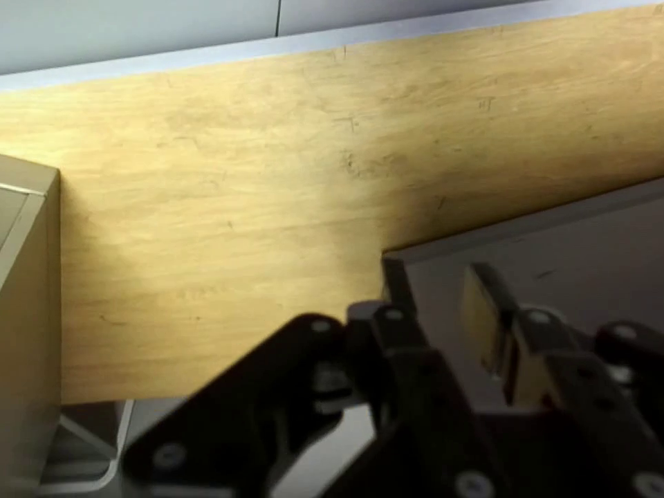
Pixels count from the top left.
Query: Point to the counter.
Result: <220, 206>
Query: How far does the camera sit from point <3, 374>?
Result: about 474 mm
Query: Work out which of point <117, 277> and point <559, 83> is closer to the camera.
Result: point <559, 83>
